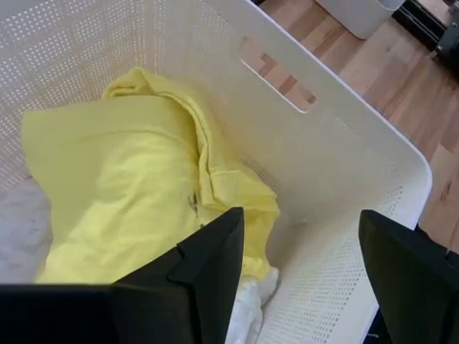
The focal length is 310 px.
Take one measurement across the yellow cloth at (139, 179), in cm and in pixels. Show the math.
Physical span: about 20.6 cm
Endpoints: (30, 169), (274, 193)
Span in the image = sqrt((274 - 30)^2 + (193 - 169)^2) = 245 px
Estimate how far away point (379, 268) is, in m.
0.090
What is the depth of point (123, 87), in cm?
27.6
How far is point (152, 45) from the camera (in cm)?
31.1
